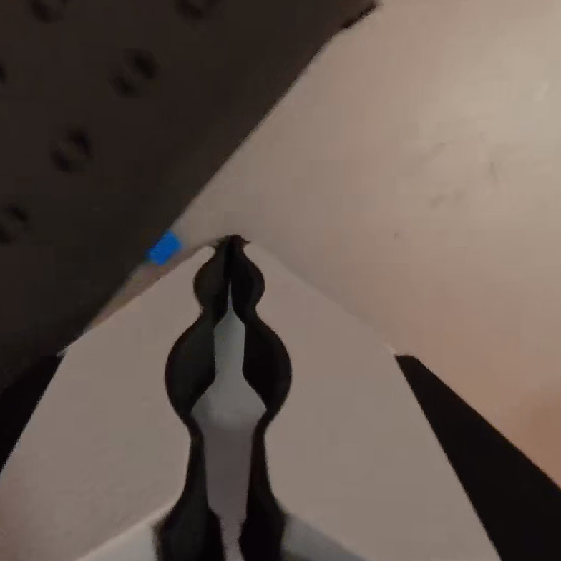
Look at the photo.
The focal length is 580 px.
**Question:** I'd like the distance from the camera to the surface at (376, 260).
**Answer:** 6.3 inches

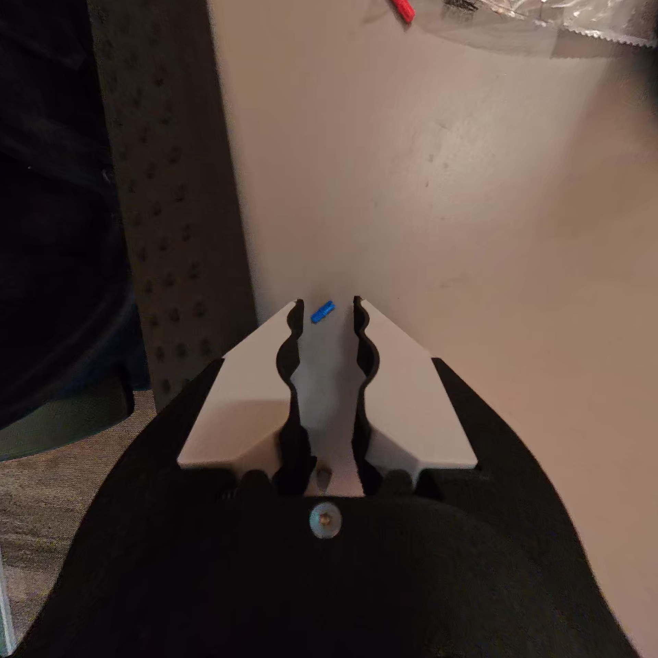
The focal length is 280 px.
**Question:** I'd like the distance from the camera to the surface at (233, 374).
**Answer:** 3.4 inches

